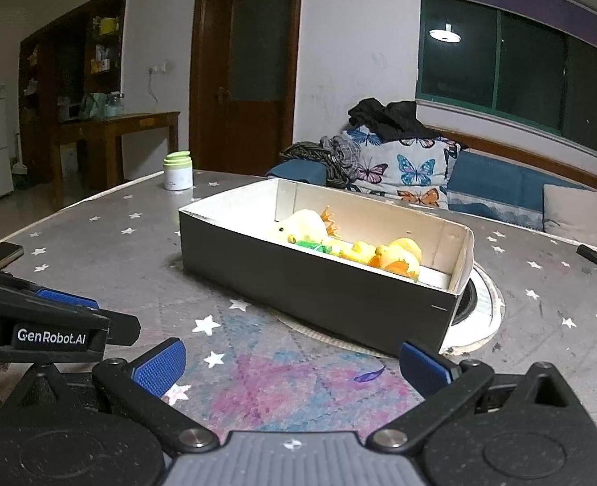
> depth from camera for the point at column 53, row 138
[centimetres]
Looks like 194.0 cm.
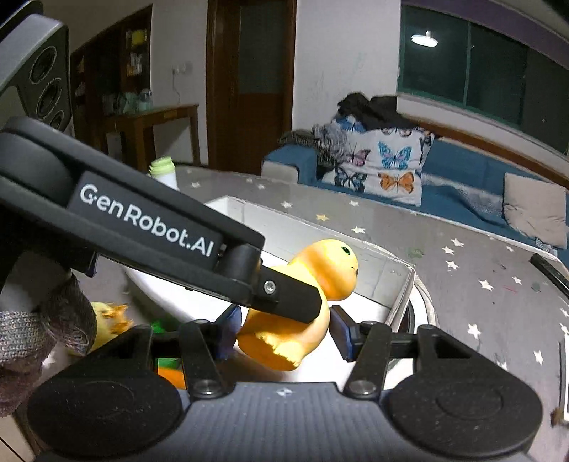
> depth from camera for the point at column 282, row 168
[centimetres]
Looks like 128.2 cm.
